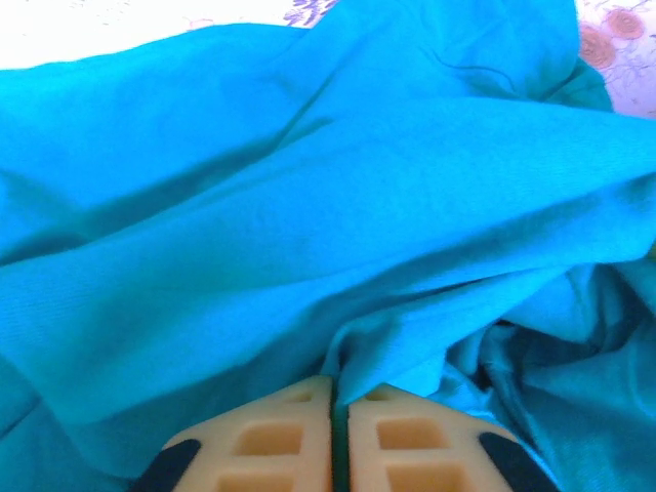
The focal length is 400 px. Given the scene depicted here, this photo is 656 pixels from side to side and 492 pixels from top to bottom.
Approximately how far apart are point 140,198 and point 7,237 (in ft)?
0.15

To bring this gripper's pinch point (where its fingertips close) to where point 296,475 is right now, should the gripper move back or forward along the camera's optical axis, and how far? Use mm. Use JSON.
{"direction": "back", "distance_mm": 36}

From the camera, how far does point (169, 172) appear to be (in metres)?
0.17

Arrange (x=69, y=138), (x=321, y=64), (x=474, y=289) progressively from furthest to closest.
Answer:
(x=321, y=64) > (x=69, y=138) > (x=474, y=289)

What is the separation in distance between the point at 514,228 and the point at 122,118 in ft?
0.54

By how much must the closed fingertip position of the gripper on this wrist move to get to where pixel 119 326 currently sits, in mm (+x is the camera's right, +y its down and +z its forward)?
(-58, -13, 11)

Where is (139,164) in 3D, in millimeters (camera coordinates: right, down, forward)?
(-81, -35, 168)

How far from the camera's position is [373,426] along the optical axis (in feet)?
0.22

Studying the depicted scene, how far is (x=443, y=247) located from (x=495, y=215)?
1.6cm

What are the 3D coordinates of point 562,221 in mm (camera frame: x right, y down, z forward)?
(59, -6, 102)

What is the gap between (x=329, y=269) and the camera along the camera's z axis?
103mm

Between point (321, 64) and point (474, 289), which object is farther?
point (321, 64)

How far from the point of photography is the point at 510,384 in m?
0.13

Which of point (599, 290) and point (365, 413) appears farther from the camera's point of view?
point (599, 290)

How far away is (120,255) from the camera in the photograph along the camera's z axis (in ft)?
0.36

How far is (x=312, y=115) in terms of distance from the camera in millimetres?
182

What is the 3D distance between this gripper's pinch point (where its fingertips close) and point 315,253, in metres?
0.04

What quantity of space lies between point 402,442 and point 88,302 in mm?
89

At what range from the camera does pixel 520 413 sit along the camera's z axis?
0.421 ft

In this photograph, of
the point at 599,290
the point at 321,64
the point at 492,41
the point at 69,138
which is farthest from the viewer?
the point at 492,41

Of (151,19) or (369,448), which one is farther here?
(151,19)

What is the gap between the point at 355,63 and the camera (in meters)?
0.20

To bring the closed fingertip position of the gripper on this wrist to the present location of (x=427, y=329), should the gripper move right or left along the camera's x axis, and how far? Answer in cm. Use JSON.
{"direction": "right", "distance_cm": 2.0}

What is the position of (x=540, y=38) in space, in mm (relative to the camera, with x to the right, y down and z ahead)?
(119, -119, 225)

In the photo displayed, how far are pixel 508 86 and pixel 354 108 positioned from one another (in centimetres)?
8.7

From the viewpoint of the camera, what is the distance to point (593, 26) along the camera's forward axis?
0.26 m

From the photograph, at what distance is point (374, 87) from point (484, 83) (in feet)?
0.20
